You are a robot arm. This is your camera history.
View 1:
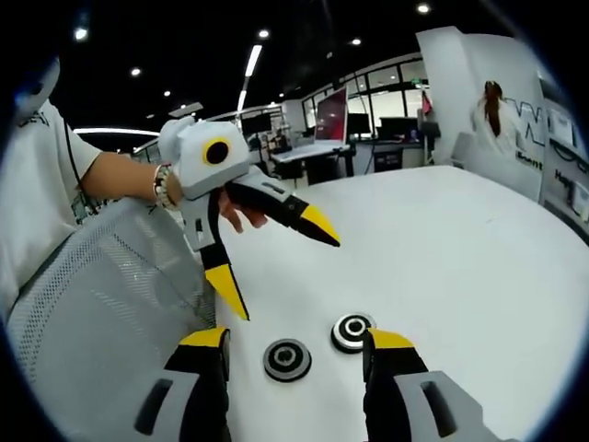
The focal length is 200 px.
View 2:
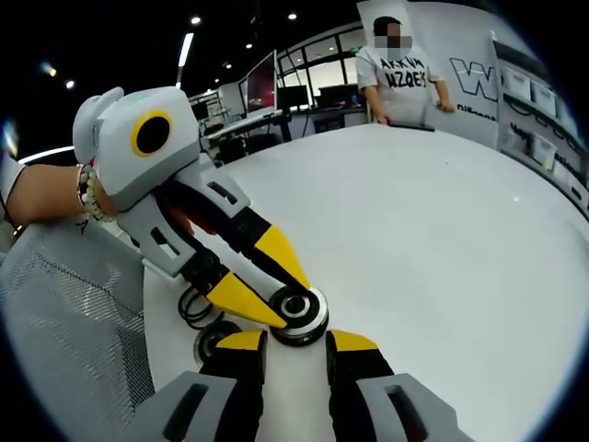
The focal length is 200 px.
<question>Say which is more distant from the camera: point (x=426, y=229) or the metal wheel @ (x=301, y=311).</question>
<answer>point (x=426, y=229)</answer>
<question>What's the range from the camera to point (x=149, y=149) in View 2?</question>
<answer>3.1 inches</answer>
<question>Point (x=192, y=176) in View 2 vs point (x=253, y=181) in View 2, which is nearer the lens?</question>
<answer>point (x=192, y=176) in View 2</answer>
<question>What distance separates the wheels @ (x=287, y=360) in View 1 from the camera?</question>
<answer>5.8 inches</answer>
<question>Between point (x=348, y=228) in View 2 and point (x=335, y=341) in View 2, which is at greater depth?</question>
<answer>point (x=348, y=228) in View 2</answer>
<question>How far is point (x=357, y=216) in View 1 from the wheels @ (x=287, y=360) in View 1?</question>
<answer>12.6 inches</answer>
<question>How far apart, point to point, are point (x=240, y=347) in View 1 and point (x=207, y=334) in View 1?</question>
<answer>4.4 inches</answer>
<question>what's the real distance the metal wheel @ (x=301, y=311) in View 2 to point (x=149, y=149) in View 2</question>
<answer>5.4 inches</answer>
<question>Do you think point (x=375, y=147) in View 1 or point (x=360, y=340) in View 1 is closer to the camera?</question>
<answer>point (x=360, y=340) in View 1</answer>
